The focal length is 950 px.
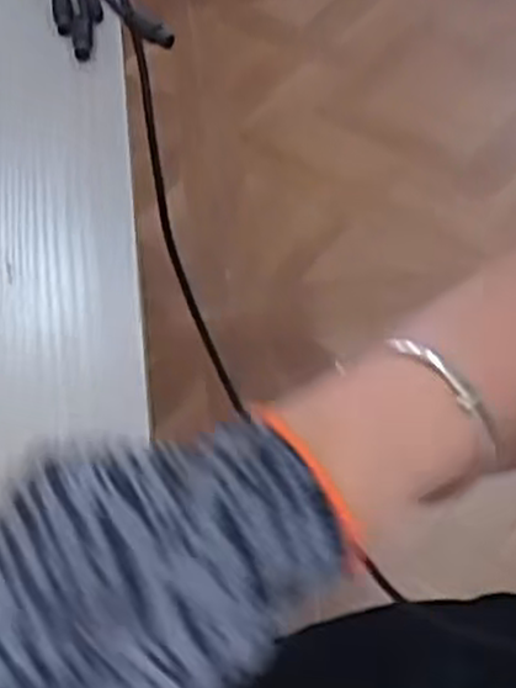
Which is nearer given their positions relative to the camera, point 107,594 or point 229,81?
point 107,594

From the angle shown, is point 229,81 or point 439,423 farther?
point 229,81

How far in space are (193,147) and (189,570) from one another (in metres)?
1.25

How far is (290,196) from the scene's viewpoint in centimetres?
141.4

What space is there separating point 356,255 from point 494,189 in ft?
0.80

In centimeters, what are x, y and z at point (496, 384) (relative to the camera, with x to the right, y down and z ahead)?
(8.4, 1.4, 34.4)

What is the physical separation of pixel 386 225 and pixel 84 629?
4.034 ft

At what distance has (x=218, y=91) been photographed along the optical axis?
5.175 ft

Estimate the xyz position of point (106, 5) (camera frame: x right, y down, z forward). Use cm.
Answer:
(-8.4, -18.6, 52.9)

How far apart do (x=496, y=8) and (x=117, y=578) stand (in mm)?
1619

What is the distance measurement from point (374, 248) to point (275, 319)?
0.18 m

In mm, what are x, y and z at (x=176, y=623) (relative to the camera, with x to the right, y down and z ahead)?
(-21, 72, 241)

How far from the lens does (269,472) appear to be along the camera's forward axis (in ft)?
0.88

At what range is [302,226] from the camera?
1.39 metres

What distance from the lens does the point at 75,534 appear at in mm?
240

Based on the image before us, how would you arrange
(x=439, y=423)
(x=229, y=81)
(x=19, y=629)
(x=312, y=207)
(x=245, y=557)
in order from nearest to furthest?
(x=19, y=629)
(x=245, y=557)
(x=439, y=423)
(x=312, y=207)
(x=229, y=81)

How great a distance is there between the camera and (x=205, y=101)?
151.7cm

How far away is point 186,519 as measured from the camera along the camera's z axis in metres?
0.25

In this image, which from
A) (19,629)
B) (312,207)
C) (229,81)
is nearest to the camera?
(19,629)

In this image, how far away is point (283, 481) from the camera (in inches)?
10.47

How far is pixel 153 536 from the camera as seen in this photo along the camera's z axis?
0.24 m

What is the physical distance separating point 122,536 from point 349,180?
124.4 cm

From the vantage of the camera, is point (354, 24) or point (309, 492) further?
point (354, 24)
